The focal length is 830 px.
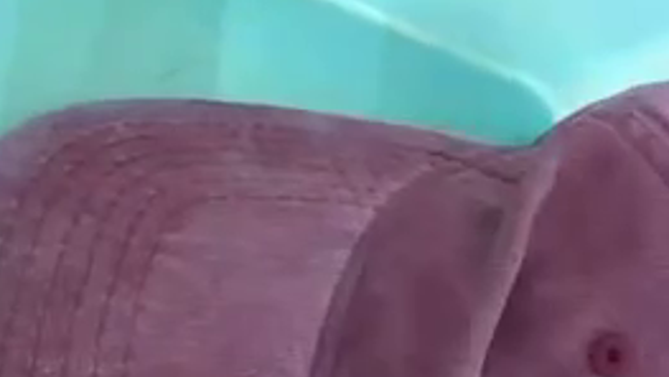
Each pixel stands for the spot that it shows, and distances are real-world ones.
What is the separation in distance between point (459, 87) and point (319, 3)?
48mm

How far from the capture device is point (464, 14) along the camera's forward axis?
0.808ft

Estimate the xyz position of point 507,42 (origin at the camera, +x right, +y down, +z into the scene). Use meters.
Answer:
(0.051, -0.043, 0.253)

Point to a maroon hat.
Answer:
[260, 309]

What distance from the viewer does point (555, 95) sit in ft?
0.86

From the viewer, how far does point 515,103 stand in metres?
0.25

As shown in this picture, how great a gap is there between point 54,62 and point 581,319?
12.4 centimetres

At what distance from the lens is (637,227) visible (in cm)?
15.9

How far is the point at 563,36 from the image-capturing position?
0.27 m

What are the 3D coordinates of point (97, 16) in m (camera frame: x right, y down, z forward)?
(-0.054, -0.039, 0.191)

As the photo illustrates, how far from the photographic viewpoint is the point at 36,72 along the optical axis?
0.599 ft

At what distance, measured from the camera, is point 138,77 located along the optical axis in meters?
0.19

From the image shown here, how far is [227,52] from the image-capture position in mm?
207
